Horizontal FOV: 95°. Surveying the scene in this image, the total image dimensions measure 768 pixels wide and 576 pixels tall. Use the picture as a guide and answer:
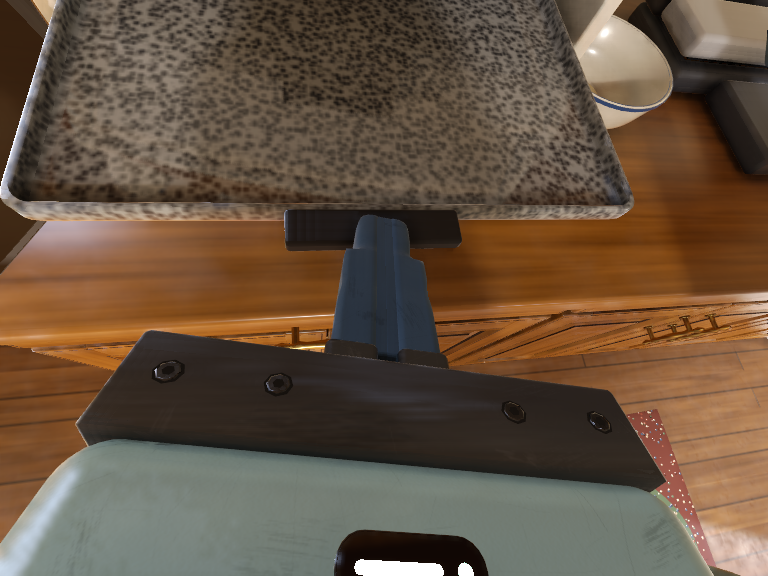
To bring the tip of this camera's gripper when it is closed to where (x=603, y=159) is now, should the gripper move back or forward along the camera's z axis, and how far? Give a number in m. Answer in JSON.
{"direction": "forward", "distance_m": 0.053}

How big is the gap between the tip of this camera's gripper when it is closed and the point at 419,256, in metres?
0.168

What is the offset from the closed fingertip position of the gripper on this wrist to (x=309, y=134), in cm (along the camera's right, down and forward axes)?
(-3.5, -6.0, 2.6)

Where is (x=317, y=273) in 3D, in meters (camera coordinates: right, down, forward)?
(-0.056, -0.012, 0.294)

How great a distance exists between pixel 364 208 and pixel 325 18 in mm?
138

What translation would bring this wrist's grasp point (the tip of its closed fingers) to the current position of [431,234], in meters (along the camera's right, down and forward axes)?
(0.024, -0.006, 0.007)

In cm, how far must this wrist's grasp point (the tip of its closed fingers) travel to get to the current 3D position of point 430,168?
6.1

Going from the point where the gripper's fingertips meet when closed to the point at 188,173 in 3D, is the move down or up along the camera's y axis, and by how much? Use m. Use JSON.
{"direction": "up", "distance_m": 0.034}

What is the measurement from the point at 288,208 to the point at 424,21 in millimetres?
169

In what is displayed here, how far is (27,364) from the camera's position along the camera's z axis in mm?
968

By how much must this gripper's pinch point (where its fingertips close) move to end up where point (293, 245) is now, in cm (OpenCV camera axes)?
(-3.5, 0.0, -0.5)

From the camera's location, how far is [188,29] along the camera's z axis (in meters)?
0.188

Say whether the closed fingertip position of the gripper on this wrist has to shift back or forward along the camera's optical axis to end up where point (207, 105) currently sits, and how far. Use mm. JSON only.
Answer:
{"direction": "forward", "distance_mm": 21}

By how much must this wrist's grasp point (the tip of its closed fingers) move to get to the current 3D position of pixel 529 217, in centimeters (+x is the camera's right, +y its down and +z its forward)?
(7.8, -1.8, 3.0)

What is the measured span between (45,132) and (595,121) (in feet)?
0.924

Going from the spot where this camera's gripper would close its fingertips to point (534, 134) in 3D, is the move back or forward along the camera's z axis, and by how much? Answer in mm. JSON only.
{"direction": "forward", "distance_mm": 54}

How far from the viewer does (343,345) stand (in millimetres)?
81

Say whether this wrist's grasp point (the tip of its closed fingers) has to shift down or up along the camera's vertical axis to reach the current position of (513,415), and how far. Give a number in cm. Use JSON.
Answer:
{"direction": "down", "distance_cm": 4.2}

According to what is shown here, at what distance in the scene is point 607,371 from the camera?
1.272 m

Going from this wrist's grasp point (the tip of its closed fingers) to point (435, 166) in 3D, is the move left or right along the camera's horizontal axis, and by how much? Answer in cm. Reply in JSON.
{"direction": "right", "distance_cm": 3.0}
